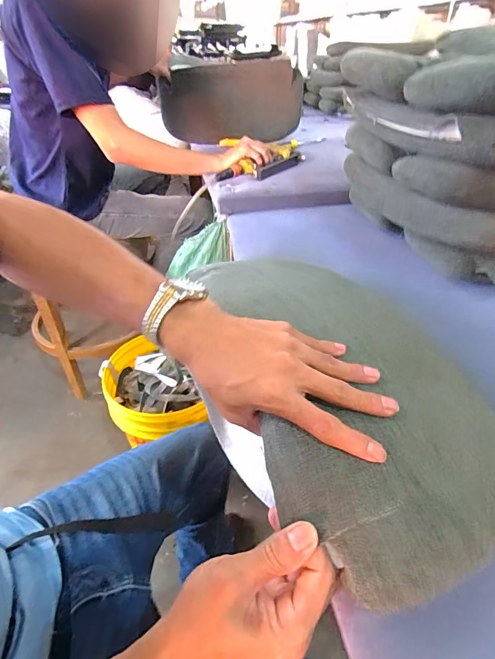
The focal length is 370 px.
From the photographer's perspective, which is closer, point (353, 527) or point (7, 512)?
point (353, 527)

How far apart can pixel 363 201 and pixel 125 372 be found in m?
0.749

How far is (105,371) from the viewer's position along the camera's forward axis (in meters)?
0.978

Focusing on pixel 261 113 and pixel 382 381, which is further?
pixel 261 113

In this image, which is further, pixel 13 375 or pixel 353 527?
pixel 13 375

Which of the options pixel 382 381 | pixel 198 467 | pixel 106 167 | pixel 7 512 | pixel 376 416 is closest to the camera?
pixel 376 416

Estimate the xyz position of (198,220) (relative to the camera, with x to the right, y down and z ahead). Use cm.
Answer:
(-14.4, -32.4, 109.4)

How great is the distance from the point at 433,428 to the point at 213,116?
1187mm

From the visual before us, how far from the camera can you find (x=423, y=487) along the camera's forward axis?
259 millimetres

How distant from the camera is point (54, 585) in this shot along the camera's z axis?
1.427 ft

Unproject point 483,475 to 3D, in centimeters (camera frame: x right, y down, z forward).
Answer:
(17.8, 10.9, 27.5)

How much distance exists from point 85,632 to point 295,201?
801 mm

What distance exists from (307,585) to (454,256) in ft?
1.610

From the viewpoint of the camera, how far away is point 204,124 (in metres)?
1.197

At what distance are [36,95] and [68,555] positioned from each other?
89.2 cm

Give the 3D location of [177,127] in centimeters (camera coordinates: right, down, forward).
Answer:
(-23.1, -67.3, 122.1)

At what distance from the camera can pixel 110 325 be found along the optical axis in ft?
5.654

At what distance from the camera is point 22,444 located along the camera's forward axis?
4.168 feet

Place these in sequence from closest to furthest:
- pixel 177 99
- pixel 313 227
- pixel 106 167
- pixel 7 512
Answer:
pixel 7 512 < pixel 313 227 < pixel 106 167 < pixel 177 99

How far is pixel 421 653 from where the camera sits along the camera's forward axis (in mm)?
242

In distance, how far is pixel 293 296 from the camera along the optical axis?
424mm

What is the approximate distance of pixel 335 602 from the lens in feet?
0.909

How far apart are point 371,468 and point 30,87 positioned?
1004 millimetres
